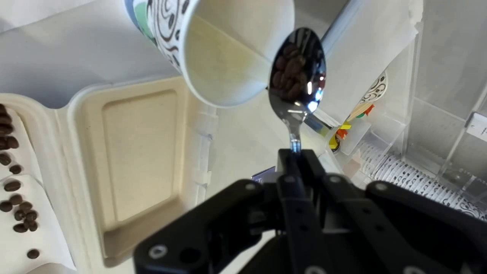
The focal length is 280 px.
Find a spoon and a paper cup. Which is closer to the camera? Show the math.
Spoon: at (298, 70), depth ≈ 15.8 cm
Paper cup: at (218, 37), depth ≈ 20.8 cm
Compare the depths: 15.8 < 20.8
Closer to the camera: spoon
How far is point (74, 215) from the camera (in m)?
0.247
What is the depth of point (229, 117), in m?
0.382
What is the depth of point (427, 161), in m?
0.776
